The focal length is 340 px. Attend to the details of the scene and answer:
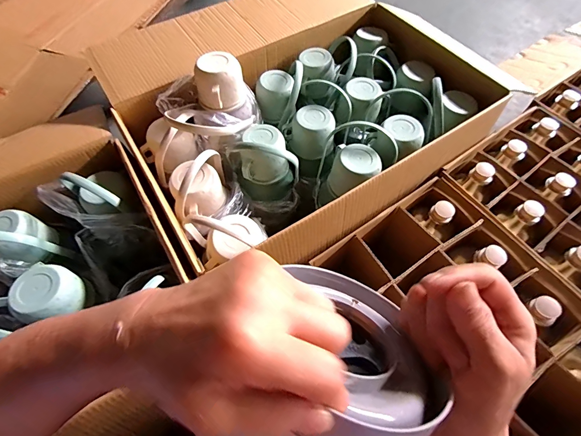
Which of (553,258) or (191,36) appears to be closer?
(553,258)

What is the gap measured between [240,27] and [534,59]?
0.840 meters

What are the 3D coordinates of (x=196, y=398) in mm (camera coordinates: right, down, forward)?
(-38, 73, 135)

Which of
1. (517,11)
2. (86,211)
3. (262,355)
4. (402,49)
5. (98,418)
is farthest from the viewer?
(517,11)

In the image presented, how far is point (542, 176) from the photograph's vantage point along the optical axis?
2.503 ft

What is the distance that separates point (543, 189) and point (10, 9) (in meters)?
1.557

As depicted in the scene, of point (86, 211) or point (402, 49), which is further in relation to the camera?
point (402, 49)

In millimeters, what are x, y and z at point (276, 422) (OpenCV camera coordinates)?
(-6, 89, 145)

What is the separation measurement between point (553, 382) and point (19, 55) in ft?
4.842

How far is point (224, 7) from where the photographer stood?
2.775ft

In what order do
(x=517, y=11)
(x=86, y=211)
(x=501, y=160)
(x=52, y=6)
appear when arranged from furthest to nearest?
1. (x=517, y=11)
2. (x=52, y=6)
3. (x=501, y=160)
4. (x=86, y=211)

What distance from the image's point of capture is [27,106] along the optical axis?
885mm

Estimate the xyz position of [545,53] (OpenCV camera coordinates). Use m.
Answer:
(0.734, -0.472, 0.963)

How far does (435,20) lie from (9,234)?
1.738 meters

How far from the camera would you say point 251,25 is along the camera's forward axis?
2.782ft

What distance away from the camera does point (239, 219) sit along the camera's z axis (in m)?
0.601

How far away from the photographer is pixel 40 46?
956 mm

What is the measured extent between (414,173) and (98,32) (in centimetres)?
104.8

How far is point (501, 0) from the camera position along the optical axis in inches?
64.61

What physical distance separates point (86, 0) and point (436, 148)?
1252 millimetres

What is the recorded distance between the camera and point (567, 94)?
836 millimetres

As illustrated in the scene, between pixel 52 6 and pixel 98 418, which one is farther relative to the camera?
pixel 52 6

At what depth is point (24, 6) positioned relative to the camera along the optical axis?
1048mm
